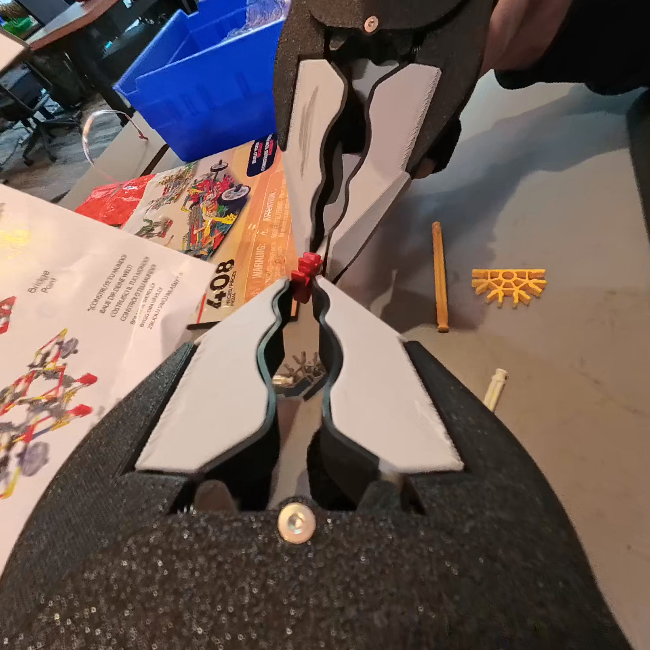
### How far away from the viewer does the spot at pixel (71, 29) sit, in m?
1.478 m from the camera.

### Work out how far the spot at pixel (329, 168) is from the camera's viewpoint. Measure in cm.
The depth is 15.9 cm.

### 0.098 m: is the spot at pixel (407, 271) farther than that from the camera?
yes

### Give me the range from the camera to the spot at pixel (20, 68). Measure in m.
2.606 m from the camera.

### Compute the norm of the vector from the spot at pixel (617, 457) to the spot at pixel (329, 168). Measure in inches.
~7.3 in

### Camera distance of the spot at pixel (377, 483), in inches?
Depth: 2.4 in.

